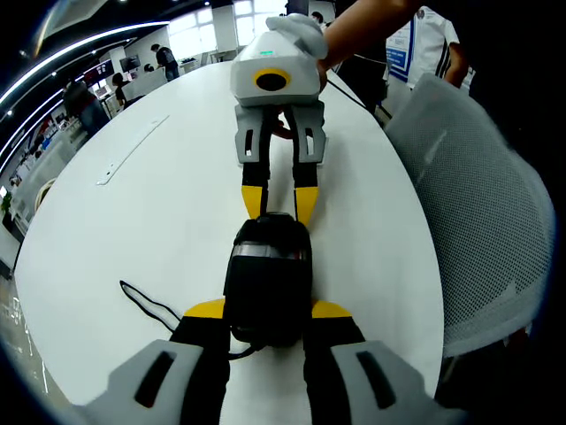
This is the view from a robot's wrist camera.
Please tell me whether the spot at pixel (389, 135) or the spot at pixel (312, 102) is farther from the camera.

spot at pixel (389, 135)

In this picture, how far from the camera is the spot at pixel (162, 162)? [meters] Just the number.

0.288

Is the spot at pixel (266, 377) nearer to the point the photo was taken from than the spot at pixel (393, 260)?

yes

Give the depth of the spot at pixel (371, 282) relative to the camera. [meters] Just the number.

0.162

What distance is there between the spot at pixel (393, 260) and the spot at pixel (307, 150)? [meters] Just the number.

0.149

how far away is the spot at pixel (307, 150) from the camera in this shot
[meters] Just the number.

0.167

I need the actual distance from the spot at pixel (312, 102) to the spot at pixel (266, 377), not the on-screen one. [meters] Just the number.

0.250

